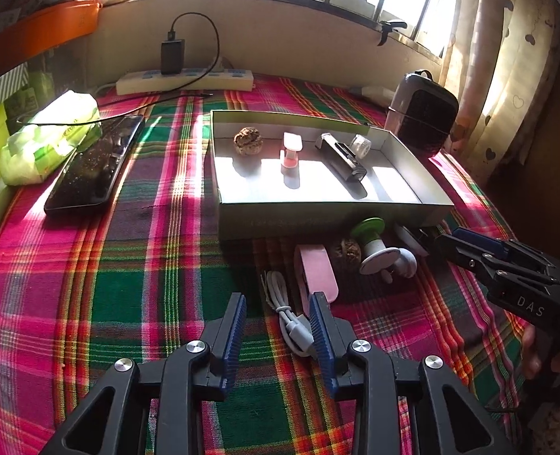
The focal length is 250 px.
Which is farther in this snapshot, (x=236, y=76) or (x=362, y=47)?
(x=362, y=47)

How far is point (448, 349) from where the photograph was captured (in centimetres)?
14.5

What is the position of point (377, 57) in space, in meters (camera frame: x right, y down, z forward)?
(0.256, -0.449, 0.493)

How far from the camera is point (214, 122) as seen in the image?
0.791ft

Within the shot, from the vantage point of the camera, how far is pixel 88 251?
140mm

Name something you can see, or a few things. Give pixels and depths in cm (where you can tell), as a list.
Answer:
- white cable (289,317)
- plaid cloth (118,285): 13.2 cm

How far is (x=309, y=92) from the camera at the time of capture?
18.27 inches

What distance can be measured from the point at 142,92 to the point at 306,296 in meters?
0.434

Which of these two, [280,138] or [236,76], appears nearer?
[280,138]

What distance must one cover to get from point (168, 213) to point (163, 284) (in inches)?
2.40

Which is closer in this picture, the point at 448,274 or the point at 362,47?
the point at 448,274

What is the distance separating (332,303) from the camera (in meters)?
0.158

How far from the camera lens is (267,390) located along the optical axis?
113mm

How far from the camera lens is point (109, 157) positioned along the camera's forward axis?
0.629 feet

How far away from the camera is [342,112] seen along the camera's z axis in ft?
1.376

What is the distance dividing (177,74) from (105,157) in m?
0.265

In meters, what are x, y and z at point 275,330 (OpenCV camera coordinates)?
(-0.002, 0.062, 0.138)

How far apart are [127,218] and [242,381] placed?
145 mm
